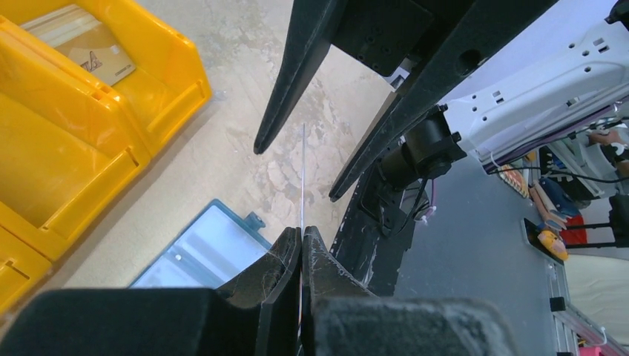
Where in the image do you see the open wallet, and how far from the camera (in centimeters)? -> open wallet not found
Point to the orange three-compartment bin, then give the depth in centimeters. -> [74, 111], 28.2 cm
